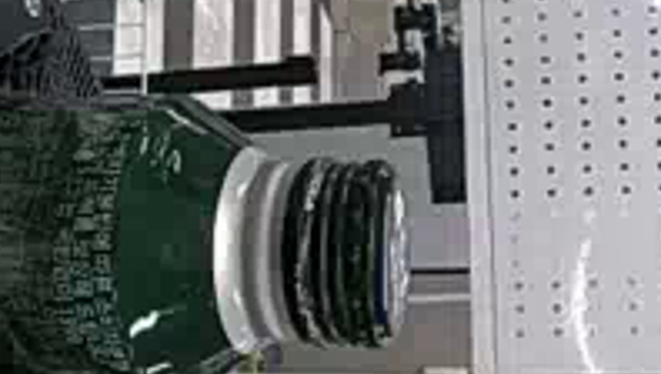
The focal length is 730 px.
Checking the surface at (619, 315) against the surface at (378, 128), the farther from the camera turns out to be the surface at (378, 128).
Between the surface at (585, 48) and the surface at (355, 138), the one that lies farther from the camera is the surface at (355, 138).
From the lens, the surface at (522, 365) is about 47 centimeters away.
